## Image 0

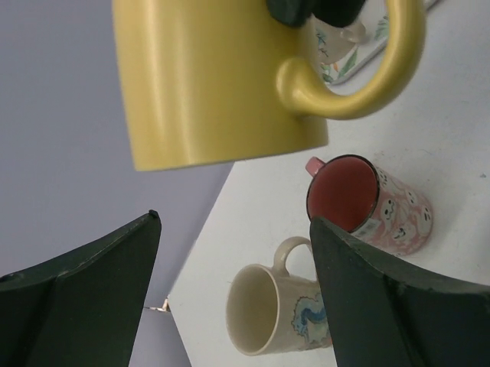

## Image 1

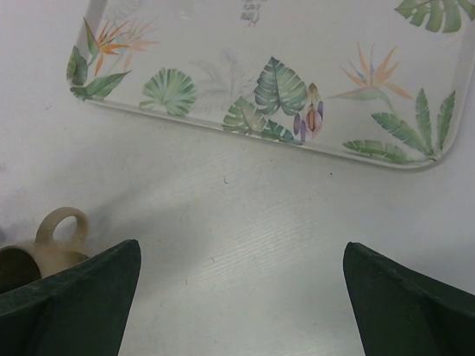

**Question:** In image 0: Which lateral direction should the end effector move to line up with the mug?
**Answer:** right

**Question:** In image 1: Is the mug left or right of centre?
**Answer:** left

